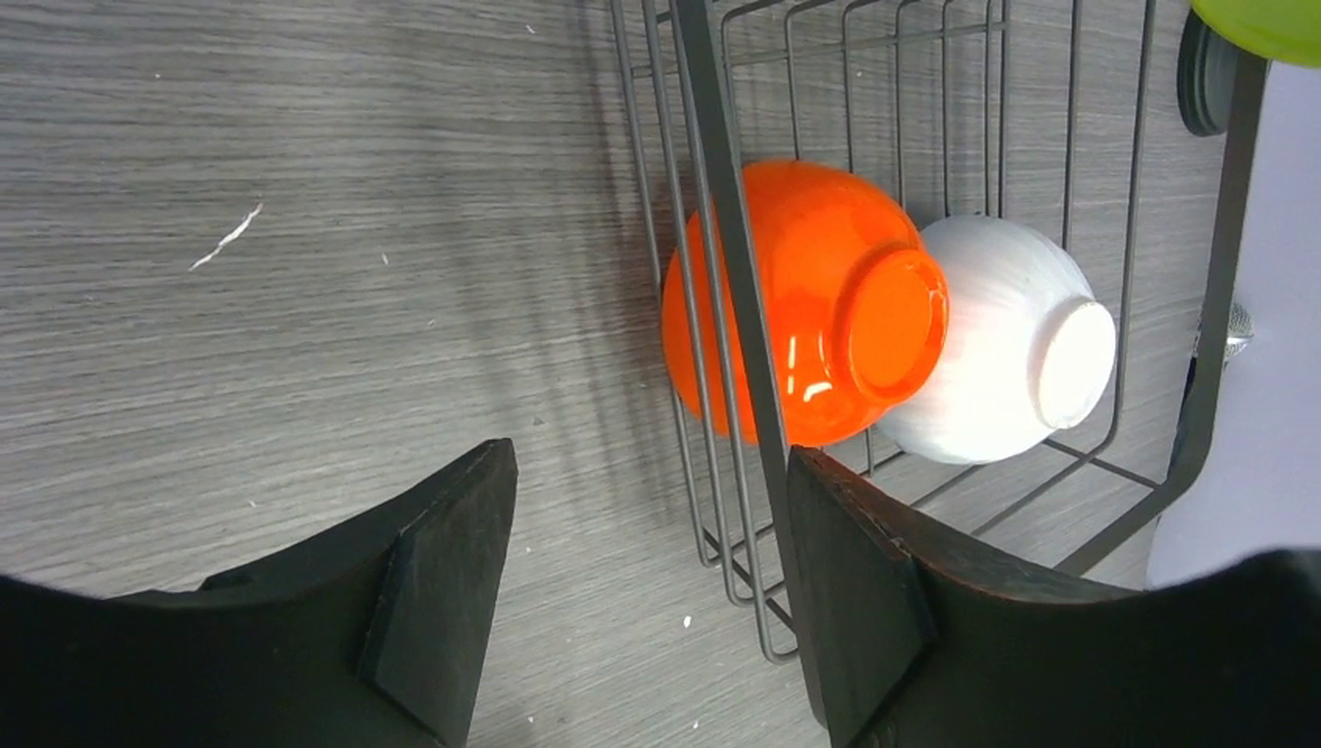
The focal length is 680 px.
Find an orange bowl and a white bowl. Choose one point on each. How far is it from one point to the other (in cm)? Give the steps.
Orange bowl: pixel (856, 296), depth ≈ 20.8 cm
White bowl: pixel (1016, 385), depth ≈ 27.0 cm
Difference in the image plane ≈ 8.8 cm
Depth difference = 27.0 - 20.8 = 6.2 cm
Total distance = √(difference in the image plane² + depth difference²) = √(8.8² + 6.2²) = 10.8 cm
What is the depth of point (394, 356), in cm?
21.9
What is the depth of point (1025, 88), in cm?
36.3
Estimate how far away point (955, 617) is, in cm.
6.7
